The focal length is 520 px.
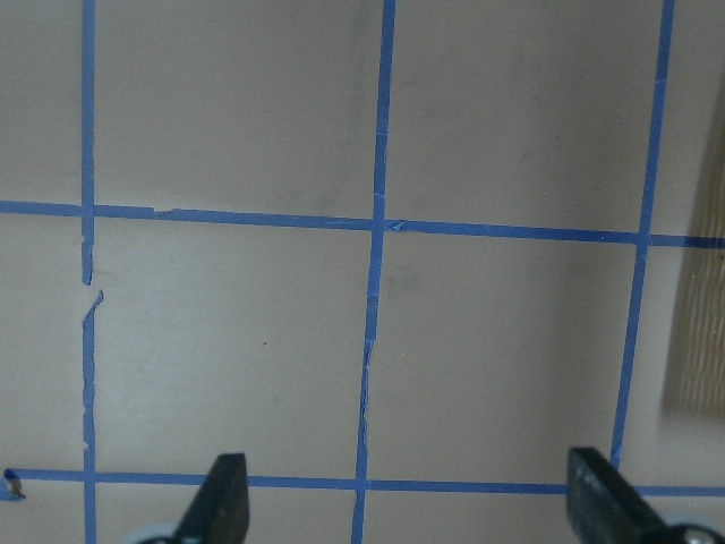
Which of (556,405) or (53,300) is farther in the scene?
(556,405)

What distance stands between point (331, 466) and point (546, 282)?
25.7cm

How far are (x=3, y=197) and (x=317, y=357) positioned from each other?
0.970ft

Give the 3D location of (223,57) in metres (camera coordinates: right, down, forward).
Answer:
(-0.119, -0.173, 0.429)

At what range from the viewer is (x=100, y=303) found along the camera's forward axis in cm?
45.1

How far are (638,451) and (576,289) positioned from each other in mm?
171

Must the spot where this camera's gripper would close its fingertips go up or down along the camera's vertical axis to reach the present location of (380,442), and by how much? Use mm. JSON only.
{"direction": "down", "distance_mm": 99}

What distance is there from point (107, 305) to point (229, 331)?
0.106m

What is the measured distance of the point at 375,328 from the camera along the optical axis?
1.528 feet

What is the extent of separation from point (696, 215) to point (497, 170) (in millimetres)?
185

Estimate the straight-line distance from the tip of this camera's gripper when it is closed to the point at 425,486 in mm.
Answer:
361

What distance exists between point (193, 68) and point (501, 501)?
0.474 m

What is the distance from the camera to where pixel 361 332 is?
466 millimetres

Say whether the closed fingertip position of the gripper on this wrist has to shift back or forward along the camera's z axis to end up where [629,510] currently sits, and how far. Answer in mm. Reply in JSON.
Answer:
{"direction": "back", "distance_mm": 47}

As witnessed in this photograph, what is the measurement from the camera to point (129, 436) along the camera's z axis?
18.41 inches

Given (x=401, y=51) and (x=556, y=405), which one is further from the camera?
(x=556, y=405)

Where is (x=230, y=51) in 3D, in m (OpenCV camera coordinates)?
(-0.114, -0.178, 0.429)

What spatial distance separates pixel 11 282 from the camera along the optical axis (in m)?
0.444

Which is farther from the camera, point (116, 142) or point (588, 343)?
point (588, 343)

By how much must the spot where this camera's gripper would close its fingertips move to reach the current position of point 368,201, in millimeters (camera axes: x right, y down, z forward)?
(-11, -118, 291)

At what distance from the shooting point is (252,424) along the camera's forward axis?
47.2cm

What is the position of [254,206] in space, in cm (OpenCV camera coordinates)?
(-9.8, -5.3, 44.7)

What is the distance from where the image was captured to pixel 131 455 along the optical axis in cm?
47.0

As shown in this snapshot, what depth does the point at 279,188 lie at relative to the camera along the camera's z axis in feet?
1.462

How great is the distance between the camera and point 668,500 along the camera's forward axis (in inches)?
19.79
